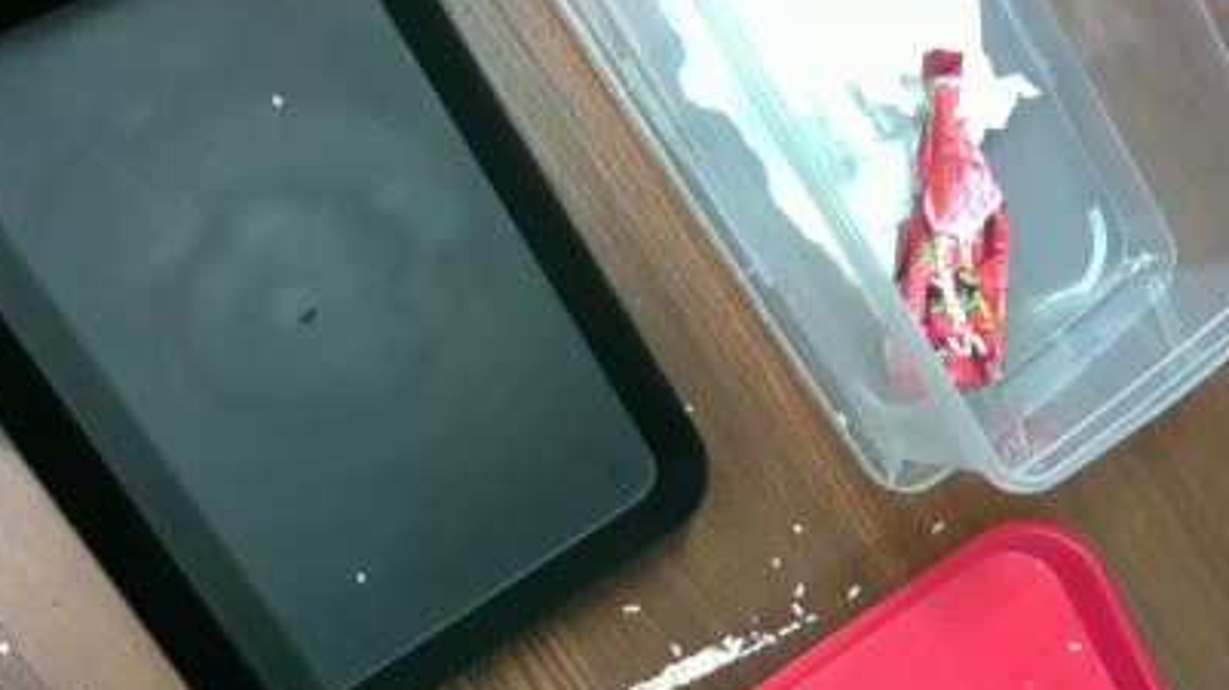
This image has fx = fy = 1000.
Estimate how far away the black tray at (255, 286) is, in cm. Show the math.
Real size ~ 20.2 cm
Opposite edges: (0, 420), (491, 96)
Apparent size = sqrt((491 - 0)**2 + (420 - 96)**2) = 588 px
Depth = focal length * real size / apparent size = 1000 * 20.2 / 588 = 34.4 cm
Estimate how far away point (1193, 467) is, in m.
0.48
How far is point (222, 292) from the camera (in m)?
0.35
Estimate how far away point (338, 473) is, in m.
0.36
